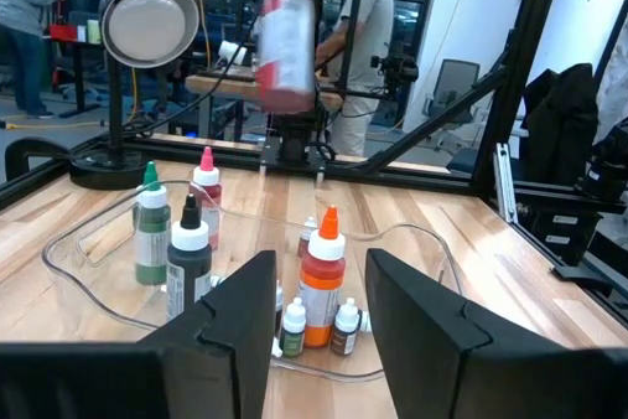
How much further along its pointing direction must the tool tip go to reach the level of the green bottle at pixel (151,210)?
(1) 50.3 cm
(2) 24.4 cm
2
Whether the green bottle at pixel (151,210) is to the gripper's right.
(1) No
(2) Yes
1
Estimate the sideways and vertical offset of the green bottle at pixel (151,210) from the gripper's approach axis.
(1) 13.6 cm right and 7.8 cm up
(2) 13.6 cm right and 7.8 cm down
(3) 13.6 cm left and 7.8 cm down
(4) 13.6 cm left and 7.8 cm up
3
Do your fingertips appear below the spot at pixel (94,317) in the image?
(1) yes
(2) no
2
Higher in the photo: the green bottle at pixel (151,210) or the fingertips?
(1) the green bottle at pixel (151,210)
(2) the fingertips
1
